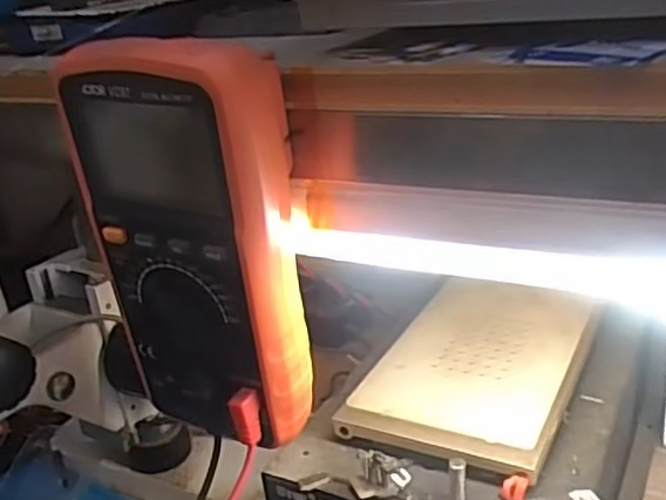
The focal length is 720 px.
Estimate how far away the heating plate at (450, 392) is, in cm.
44.0
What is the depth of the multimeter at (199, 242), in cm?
30.4
